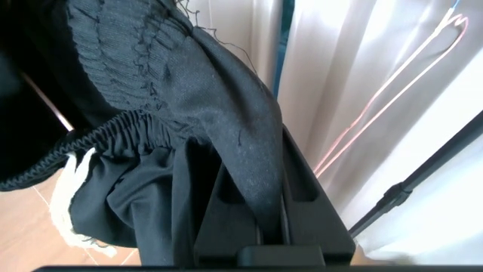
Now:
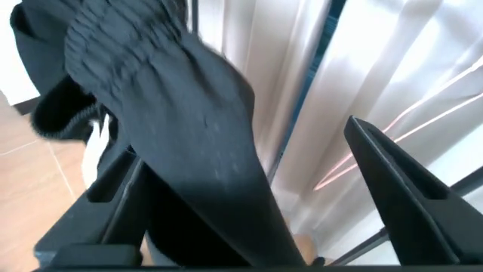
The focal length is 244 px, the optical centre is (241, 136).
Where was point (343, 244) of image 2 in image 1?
[347, 215]
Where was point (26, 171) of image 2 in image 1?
[14, 215]
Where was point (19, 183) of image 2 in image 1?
[9, 230]
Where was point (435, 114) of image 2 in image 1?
[409, 77]
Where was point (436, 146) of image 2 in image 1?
[416, 107]
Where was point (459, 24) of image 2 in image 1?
out of view
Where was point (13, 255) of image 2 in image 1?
out of view
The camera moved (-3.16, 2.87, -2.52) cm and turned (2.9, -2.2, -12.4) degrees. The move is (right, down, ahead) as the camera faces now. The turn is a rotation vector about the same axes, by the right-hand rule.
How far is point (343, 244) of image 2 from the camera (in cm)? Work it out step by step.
Match in image 1: (347, 215)
Lens distortion: small
Corrected for the turn = (347, 215) rotated by (-2.9, 2.2, 12.4) degrees = (339, 253)
Disparity in y = 253 − 244 = 9 px, too small to triangulate
Depth by eye ≈ 106.4 cm
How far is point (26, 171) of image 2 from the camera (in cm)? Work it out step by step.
Match in image 1: (14, 215)
Lens distortion: too large to triangulate
Depth by eye ≈ 126.8 cm
